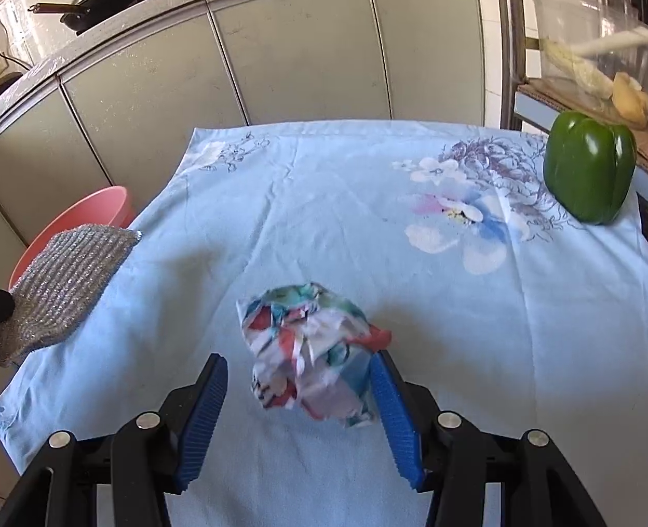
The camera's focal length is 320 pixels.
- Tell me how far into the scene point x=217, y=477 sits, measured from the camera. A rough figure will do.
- 0.12 m, roughly.
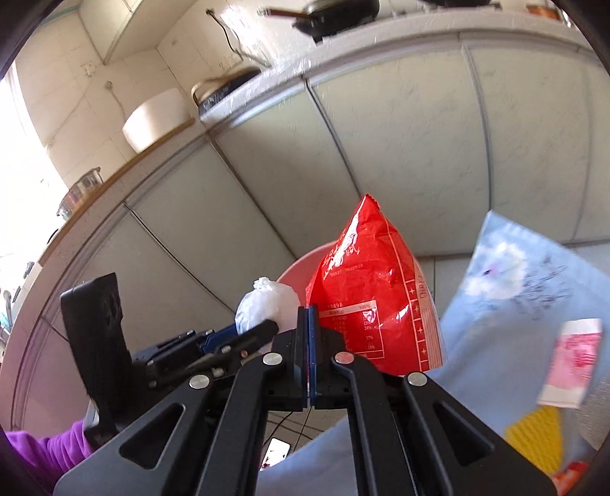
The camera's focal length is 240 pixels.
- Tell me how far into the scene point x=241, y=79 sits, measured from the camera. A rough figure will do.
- 0.66 m, roughly.
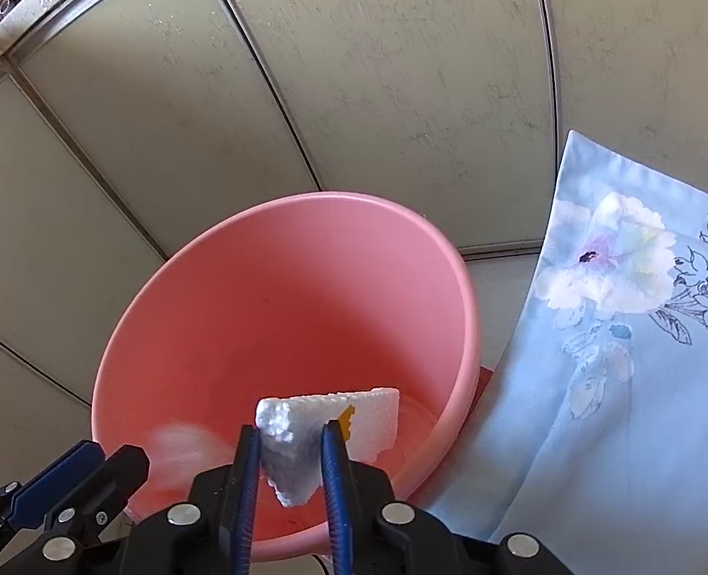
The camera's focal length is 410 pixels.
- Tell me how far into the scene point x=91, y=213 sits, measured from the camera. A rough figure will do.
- 0.63 m, roughly.
